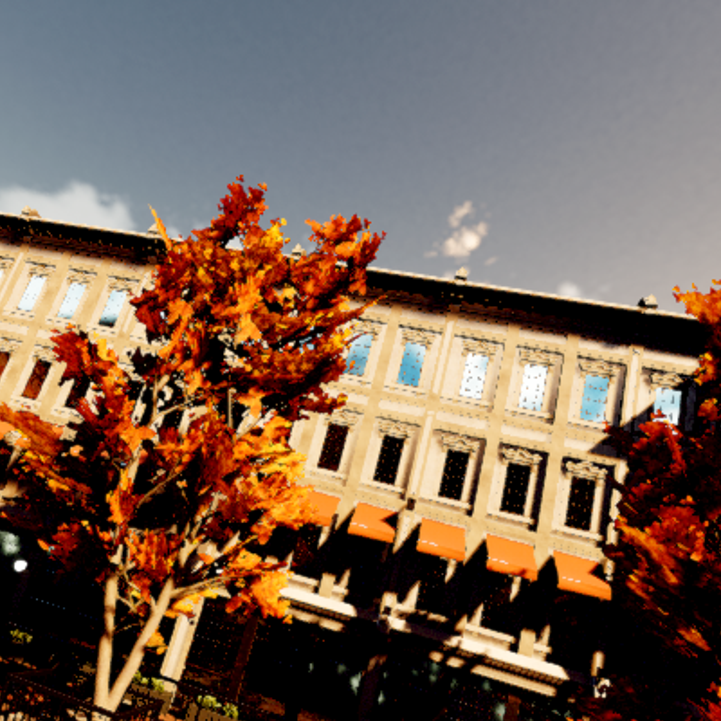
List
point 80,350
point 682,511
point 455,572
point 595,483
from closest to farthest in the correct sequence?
point 682,511 < point 80,350 < point 455,572 < point 595,483

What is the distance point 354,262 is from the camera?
11.8 m

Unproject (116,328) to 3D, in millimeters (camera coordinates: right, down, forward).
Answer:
(-8049, -1039, 18290)

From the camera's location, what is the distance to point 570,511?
51.1 feet

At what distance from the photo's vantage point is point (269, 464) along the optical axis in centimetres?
1160

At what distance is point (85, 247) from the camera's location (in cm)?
1956

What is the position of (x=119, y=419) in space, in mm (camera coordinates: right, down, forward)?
(-3839, 929, 8721)

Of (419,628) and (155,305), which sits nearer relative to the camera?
(155,305)

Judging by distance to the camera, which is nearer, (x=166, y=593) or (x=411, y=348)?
(x=166, y=593)

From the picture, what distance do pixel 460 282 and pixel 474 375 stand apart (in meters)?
2.76

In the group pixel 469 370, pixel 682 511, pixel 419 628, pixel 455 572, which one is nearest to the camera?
pixel 682 511

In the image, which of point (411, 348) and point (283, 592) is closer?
point (283, 592)

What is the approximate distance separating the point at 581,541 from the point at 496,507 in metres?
2.17

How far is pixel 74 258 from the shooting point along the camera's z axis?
1952 cm

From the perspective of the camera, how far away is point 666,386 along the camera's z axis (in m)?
17.0

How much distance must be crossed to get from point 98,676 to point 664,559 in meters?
8.98

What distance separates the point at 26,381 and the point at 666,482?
17.6 m

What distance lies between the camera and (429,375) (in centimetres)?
1735

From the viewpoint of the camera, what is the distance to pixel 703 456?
1107cm

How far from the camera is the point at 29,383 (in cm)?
1761

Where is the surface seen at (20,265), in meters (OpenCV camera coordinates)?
(-12.03, -3.37, 19.44)

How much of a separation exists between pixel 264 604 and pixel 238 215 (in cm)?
741

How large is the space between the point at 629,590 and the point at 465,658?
578 cm
